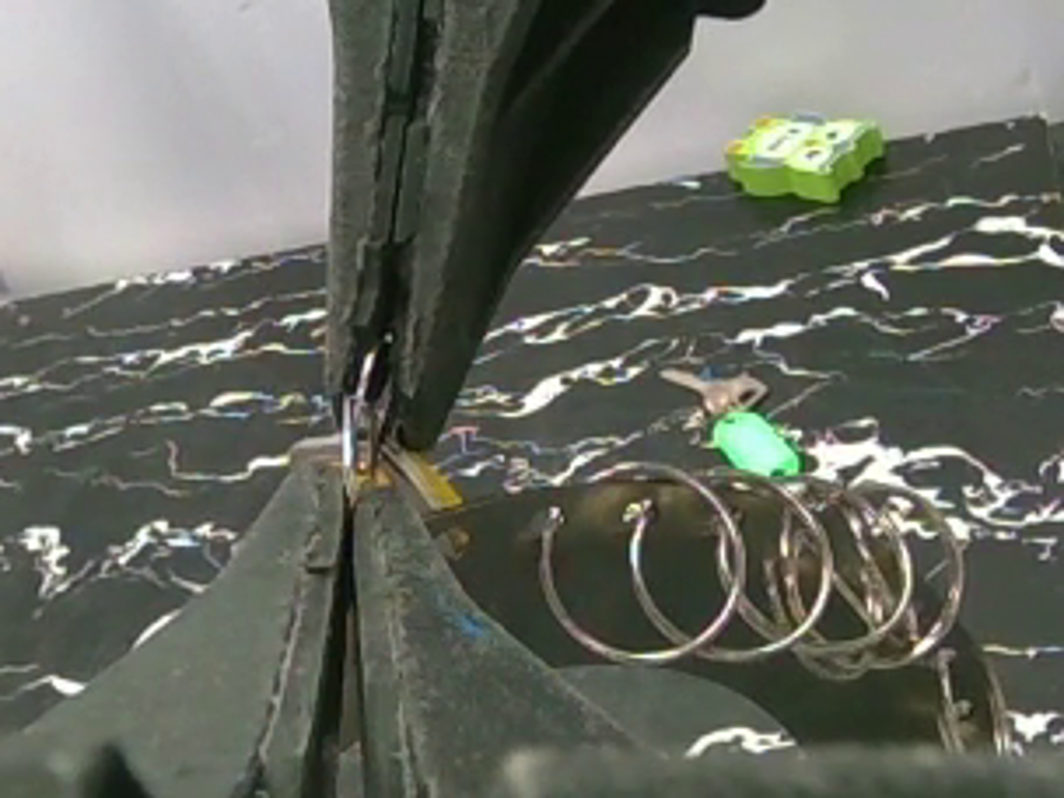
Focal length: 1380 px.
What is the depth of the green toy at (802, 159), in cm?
69.5
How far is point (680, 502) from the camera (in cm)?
15.7
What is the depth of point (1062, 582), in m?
0.463
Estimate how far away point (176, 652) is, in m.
0.093
